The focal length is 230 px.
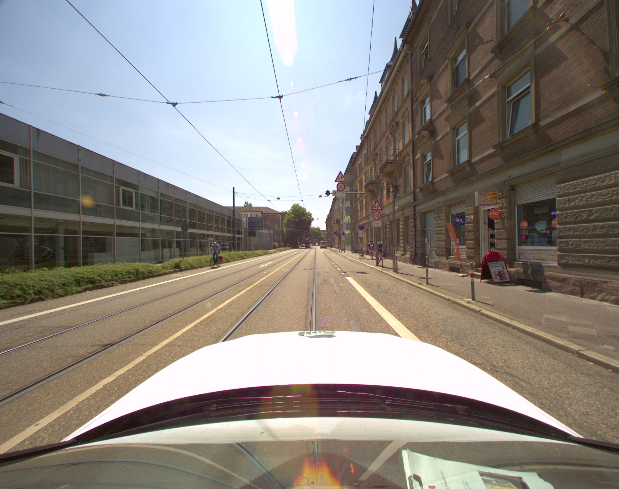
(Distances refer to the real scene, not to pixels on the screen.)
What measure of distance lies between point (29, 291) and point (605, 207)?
49.3 ft

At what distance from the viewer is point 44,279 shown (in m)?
7.25

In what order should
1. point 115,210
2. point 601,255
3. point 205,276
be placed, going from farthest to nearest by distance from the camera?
point 115,210 → point 205,276 → point 601,255

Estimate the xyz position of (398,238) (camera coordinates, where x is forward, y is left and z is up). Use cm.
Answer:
(1911, -698, 36)

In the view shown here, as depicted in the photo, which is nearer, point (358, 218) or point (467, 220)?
point (467, 220)

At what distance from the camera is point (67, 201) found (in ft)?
41.0

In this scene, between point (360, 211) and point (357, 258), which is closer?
point (357, 258)

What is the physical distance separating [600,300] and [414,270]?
7.18m

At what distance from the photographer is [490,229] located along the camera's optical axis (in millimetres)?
9651

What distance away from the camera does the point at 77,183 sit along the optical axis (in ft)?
42.7

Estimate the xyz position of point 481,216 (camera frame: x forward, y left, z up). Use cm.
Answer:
(956, -694, 109)

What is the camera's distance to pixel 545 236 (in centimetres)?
738

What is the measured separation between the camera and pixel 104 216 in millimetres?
14722

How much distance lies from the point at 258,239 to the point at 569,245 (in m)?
52.7

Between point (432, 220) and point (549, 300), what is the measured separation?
8.52 meters

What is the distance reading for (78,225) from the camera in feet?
45.5

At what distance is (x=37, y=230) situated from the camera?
1304cm

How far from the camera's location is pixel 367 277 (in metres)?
11.0

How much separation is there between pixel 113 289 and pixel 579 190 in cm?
1459

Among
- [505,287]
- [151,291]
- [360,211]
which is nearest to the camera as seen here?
[505,287]

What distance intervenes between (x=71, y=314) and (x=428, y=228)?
50.8 ft

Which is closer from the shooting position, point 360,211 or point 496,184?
point 496,184

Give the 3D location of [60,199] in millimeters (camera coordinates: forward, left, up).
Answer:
(12091, 13230, 2226)
